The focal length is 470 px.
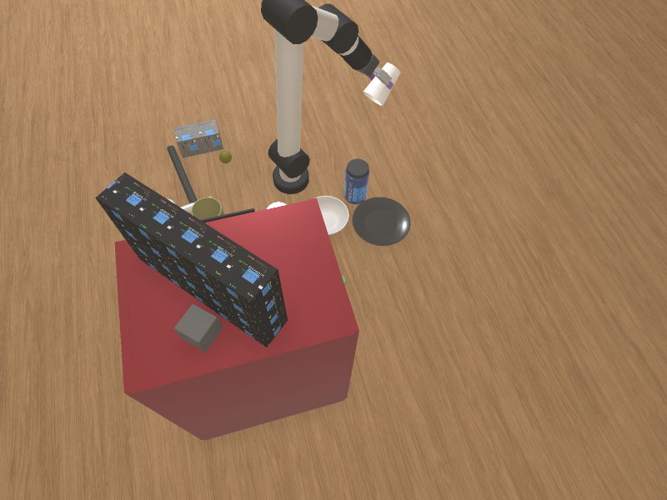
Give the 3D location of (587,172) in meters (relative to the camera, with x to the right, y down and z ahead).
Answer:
(0.843, -0.256, 1.563)

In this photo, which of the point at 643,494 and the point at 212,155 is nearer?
the point at 643,494

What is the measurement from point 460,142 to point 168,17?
1.293 meters

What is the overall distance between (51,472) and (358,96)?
145.9 cm

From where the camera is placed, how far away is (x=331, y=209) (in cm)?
146.7

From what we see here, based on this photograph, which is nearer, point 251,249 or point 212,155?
point 251,249

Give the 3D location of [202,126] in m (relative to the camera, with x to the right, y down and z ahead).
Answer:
(-0.429, -0.404, 1.536)

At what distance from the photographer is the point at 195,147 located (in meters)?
1.546

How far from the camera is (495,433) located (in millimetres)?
1156

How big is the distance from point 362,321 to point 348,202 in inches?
15.55

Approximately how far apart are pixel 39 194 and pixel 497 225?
1.439 metres

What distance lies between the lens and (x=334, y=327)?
0.758 metres

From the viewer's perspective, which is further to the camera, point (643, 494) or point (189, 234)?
point (643, 494)

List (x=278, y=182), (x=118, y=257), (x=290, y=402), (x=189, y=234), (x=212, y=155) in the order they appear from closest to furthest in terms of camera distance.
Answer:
1. (x=189, y=234)
2. (x=118, y=257)
3. (x=290, y=402)
4. (x=278, y=182)
5. (x=212, y=155)

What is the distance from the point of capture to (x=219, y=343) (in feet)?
2.436

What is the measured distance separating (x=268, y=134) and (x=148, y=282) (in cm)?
95.2

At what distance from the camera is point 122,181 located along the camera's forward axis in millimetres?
670

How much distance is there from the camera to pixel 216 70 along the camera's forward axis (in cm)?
178.0

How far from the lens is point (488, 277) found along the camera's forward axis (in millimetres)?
1367

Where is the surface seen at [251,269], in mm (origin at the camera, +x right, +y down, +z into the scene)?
(-105, 25, 604)

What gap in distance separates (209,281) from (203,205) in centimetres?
80.0

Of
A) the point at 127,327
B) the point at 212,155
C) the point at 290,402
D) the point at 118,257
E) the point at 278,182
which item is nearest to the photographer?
the point at 127,327

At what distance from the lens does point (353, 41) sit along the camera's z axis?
1.253 m
